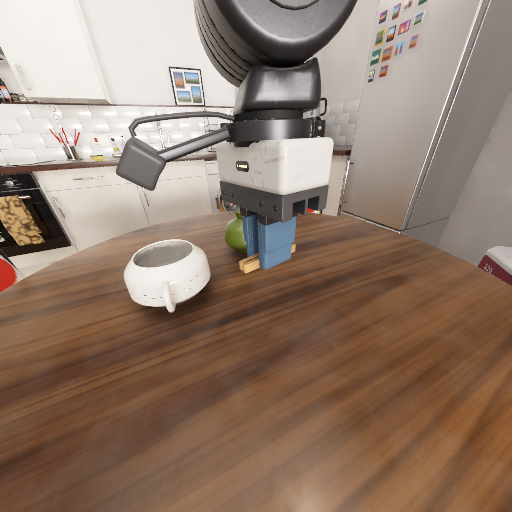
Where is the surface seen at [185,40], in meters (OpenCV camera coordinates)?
(-0.682, -2.084, 1.923)

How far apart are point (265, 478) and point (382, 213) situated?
5.384ft

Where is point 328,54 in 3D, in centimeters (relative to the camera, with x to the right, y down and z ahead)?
(81.9, -227.7, 224.7)

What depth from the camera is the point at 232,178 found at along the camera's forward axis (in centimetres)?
18.1

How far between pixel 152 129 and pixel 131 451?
8.386ft

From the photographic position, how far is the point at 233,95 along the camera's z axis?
7.482ft

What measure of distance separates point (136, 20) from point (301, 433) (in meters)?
2.935

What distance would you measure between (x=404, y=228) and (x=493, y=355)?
1.350 m

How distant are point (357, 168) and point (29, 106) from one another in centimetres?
272.8

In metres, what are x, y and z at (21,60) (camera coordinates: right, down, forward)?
(-1.651, -1.376, 1.400)

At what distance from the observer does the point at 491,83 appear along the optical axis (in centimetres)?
108.2

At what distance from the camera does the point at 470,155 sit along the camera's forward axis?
1303mm

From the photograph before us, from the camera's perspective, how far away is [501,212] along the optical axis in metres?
1.353

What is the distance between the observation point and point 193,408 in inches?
8.71

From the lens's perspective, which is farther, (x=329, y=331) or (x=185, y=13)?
(x=185, y=13)

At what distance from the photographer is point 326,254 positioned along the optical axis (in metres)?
0.502

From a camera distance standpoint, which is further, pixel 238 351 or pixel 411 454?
pixel 238 351

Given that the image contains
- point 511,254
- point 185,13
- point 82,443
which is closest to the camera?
point 82,443

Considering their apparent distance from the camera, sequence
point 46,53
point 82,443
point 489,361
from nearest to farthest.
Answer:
1. point 82,443
2. point 489,361
3. point 46,53

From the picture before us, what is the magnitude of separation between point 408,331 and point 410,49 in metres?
1.589

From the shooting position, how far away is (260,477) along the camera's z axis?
0.571ft

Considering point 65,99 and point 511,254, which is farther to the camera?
point 65,99

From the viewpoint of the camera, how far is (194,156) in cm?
179.7
